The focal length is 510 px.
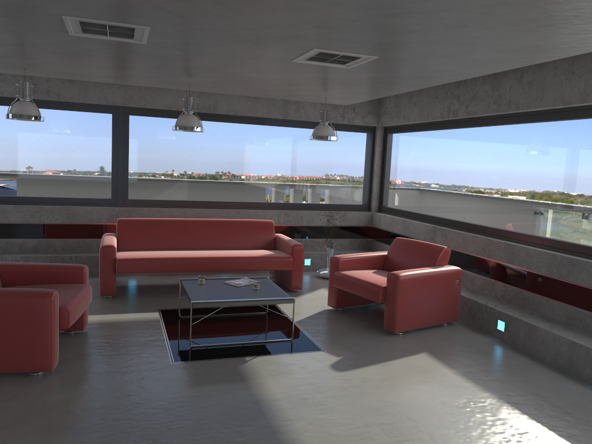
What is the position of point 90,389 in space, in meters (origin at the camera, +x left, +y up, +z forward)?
(1.53, -1.25, 3.82)

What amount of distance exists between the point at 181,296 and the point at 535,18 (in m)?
5.01

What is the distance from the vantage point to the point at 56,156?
7.44m

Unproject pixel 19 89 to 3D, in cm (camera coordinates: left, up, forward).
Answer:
(304, 146, 565)

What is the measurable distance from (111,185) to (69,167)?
632 mm

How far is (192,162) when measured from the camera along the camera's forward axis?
8.07 m

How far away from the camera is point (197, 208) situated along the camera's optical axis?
26.6ft

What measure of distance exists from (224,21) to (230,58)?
1216 millimetres

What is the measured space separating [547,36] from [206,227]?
16.7 feet

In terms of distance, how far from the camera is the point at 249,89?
6462mm

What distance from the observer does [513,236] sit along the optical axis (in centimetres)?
601

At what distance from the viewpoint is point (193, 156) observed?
8066 millimetres

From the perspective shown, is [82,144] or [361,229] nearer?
[82,144]

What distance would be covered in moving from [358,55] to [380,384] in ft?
8.74

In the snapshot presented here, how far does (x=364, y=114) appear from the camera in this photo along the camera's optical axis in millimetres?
8763

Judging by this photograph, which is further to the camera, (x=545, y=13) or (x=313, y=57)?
(x=313, y=57)

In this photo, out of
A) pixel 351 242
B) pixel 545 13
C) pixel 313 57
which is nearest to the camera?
pixel 545 13

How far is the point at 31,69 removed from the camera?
18.7 feet

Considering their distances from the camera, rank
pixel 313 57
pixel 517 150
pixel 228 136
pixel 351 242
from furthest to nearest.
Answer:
1. pixel 351 242
2. pixel 228 136
3. pixel 517 150
4. pixel 313 57

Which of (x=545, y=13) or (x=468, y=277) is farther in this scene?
(x=468, y=277)

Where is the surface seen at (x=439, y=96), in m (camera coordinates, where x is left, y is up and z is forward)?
(-2.01, 1.77, 7.20)

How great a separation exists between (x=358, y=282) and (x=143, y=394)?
8.80ft

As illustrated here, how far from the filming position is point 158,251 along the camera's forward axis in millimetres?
6803
